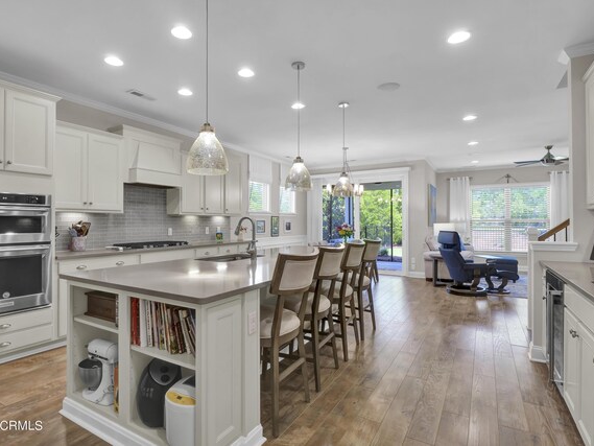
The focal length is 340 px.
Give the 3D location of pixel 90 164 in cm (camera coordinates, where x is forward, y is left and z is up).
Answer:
(378, 234, 66)

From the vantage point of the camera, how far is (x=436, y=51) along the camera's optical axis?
3012 millimetres

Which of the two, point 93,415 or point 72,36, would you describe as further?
point 72,36

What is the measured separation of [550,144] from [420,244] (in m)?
3.02

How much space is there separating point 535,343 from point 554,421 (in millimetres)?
1107

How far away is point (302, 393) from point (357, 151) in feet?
17.9

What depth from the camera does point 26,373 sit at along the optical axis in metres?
2.75

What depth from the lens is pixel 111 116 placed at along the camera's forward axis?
14.1 ft

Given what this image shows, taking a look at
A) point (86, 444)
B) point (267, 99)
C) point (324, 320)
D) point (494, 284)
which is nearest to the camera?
point (86, 444)

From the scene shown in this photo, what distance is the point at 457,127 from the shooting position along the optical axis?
5458 millimetres

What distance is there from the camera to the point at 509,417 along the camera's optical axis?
7.37 feet

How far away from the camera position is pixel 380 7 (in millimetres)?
2386

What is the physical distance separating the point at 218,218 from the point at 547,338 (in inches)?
188

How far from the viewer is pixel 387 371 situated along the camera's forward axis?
2892 millimetres

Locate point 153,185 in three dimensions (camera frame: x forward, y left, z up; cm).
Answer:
(459, 195, 51)

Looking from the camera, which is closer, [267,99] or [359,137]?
[267,99]

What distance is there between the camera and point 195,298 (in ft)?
5.01

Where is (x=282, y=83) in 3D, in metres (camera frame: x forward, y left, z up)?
(3.63, 0.16, 1.48)

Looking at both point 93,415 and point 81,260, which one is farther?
point 81,260

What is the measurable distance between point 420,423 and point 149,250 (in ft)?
10.9

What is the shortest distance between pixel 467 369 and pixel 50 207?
404 cm

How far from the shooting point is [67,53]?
290 centimetres

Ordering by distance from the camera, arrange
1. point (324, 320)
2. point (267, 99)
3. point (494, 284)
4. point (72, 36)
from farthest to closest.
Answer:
point (494, 284) → point (267, 99) → point (324, 320) → point (72, 36)
